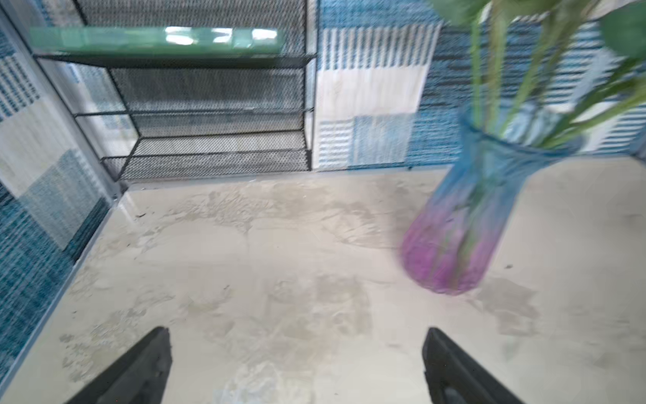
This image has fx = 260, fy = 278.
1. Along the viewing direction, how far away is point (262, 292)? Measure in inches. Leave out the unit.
14.1
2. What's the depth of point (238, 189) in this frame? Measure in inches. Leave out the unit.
20.1
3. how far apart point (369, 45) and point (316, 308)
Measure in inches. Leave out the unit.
15.8
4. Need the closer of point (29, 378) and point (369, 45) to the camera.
point (29, 378)
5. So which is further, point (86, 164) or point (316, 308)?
point (86, 164)
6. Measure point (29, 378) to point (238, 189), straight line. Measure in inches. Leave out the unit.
14.2
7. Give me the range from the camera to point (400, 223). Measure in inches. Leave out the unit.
18.4
